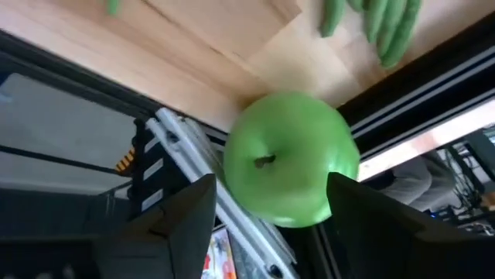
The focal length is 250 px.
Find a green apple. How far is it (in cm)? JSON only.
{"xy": [291, 144], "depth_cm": 13.3}
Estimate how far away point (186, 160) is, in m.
0.171
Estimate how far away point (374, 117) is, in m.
0.183
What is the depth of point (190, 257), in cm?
7.3
